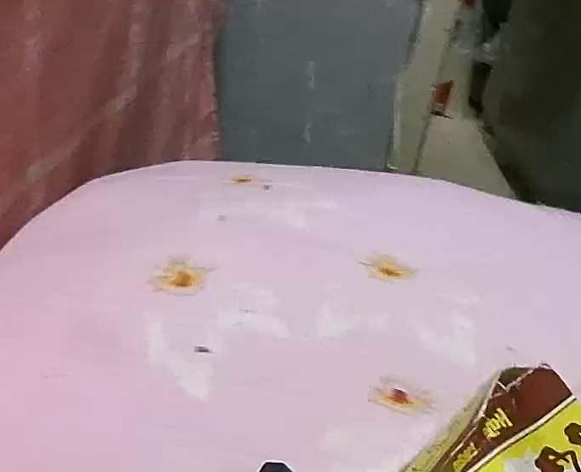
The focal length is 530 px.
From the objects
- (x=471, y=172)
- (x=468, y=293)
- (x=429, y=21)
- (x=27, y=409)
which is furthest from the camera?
(x=471, y=172)

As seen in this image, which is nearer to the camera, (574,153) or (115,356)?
(115,356)

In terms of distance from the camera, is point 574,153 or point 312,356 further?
point 574,153

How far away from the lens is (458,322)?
0.16 m

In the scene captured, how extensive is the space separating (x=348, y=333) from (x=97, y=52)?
0.22m

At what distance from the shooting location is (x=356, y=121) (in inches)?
23.88

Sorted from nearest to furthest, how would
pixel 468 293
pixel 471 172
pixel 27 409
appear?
pixel 27 409 < pixel 468 293 < pixel 471 172

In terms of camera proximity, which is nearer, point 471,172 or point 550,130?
point 550,130

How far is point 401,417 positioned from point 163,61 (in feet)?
1.05

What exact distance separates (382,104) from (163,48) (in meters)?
0.31

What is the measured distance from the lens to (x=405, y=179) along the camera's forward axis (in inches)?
8.99

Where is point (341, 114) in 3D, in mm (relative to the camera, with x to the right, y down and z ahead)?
(54, -142, 602)

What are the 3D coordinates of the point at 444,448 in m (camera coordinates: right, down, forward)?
(0.033, 0.047, 0.107)

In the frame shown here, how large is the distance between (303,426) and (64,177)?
0.21m

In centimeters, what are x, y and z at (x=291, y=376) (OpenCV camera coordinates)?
(0.0, 3.7, 13.5)

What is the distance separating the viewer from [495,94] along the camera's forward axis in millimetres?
1313

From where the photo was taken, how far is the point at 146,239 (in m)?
0.17

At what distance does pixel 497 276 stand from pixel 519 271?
0.01 metres

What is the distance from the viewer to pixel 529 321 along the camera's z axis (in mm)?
160

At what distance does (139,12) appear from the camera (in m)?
0.30

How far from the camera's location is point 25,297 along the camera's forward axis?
15.7 cm

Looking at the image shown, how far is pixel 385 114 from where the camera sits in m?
0.60

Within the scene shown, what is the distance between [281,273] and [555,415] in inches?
3.66
